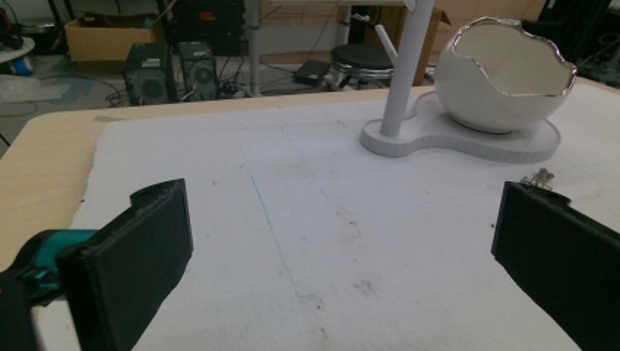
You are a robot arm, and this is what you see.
Q1. distance from camera to the black stool (cm)?
A1. 126.1 cm

Q2. Could a parallel gripper set to 20 cm close around the white egg-shaped bowl?
A2. Yes

Q3. Estimate how far the white egg-shaped bowl @ (505, 75) lies from the black stool @ (360, 60) in the physical scene. Use cm.
A3. 93.6 cm

Q4. Quick one: depth of the white egg-shaped bowl (cm)?
A4. 38.8 cm

